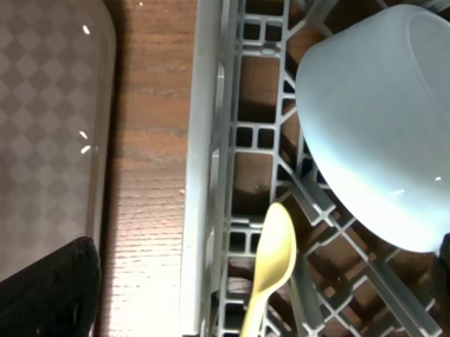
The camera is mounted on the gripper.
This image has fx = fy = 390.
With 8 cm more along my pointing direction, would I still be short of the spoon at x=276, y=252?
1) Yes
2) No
1
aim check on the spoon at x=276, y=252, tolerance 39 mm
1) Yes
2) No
2
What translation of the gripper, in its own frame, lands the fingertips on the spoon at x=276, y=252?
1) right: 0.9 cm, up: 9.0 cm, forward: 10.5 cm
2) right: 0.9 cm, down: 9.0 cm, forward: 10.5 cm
2
